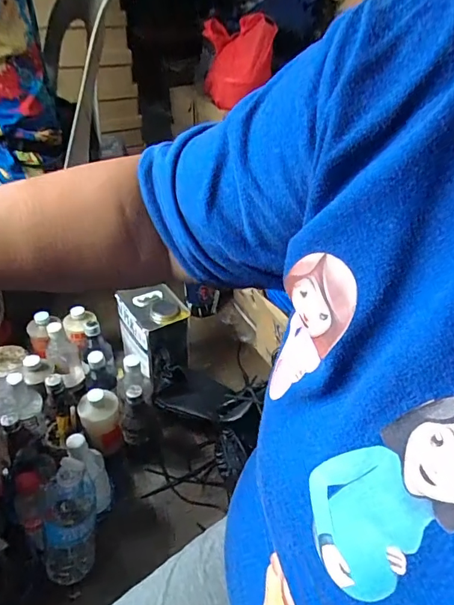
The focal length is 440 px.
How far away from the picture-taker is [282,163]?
0.227 meters

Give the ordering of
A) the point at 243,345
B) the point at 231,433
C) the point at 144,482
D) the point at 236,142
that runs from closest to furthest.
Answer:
the point at 236,142 → the point at 231,433 → the point at 144,482 → the point at 243,345

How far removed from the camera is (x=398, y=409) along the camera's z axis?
176 millimetres

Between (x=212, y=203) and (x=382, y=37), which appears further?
(x=212, y=203)

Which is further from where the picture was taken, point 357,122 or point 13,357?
point 13,357

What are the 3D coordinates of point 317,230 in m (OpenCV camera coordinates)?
(0.041, -0.032, 0.199)

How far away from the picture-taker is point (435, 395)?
16.9cm

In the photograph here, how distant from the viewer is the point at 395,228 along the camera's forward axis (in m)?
0.181

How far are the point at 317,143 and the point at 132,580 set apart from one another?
0.774 m

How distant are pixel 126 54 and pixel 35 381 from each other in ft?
4.515

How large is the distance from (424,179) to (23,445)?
0.762 meters

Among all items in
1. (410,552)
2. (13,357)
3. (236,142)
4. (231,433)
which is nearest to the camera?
(410,552)

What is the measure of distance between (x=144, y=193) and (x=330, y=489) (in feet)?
0.731

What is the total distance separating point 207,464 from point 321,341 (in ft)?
2.477

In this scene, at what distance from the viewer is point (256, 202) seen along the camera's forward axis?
247 millimetres

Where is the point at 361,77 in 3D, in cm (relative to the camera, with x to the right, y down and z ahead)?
(5.6, -9.3, 18.5)

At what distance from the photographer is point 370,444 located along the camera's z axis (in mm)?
179

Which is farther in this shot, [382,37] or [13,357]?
[13,357]

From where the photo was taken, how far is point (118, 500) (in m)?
0.821

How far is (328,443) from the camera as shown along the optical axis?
0.191 m

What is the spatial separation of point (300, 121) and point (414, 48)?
0.183 ft

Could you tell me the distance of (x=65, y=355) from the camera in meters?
0.977

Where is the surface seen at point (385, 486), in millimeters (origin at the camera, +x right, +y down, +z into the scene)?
(63, 73, 174)
